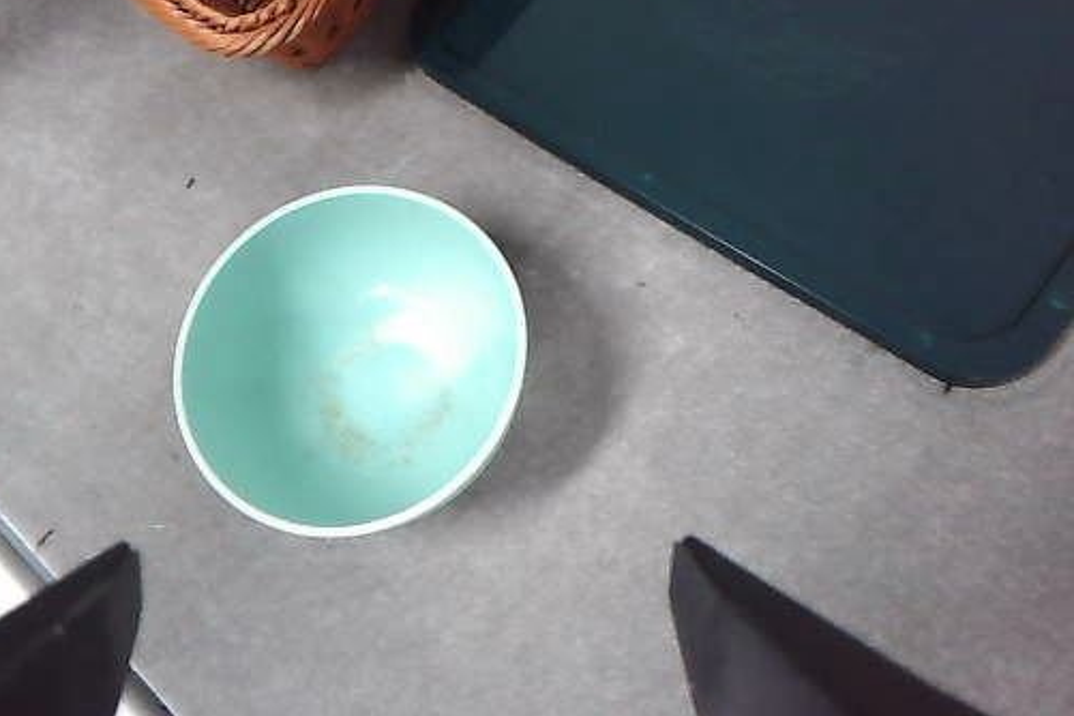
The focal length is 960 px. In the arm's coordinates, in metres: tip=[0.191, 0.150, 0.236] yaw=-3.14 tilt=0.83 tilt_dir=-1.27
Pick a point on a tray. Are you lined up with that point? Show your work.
Tray: pixel (774, 65)
Where the gripper would land, going straight down: (599, 688)
Error right in the image ≈ 0.081 m
Error up in the image ≈ 0.217 m
Image right, in the arm's axes = (cos(yaw), sin(yaw)) = (cos(-3.14), sin(-3.14)) = (-1.000, -0.002)
Image up, in the arm's axes = (-sin(yaw), cos(yaw)) = (0.002, -1.000)
Move = error right · image right + error up · image up = 0.081 · (-1.000, -0.002) + 0.217 · (0.002, -1.000) = (-0.081, -0.217) m
New position = tip + move = (0.191, 0.150) + (-0.081, -0.217) = (0.110, -0.067) m
Length of the move = √((-0.081)² + (-0.217)²) = 0.232 m
Lined up (within 0.02 m)? 0.232 ≥ 0.02, so no
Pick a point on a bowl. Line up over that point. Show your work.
Bowl: pixel (352, 361)
Where the gripper would land, going straight down: (599, 688)
Error right in the image ≈ -0.084 m
Error up in the image ≈ 0.117 m
Image right, in the arm's axes = (cos(yaw), sin(yaw)) = (cos(-3.14), sin(-3.14)) = (-1.000, -0.002)
Image up, in the arm's axes = (-sin(yaw), cos(yaw)) = (0.002, -1.000)
Move = error right · image right + error up · image up = -0.084 · (-1.000, -0.002) + 0.117 · (0.002, -1.000) = (0.084, -0.117) m
New position = tip + move = (0.191, 0.150) + (0.084, -0.117) = (0.275, 0.033) m
Length of the move = √(0.084² + (-0.117)²) = 0.144 m
Lined up to begin with (within 0.02 m)? 0.144 ≥ 0.02, so no
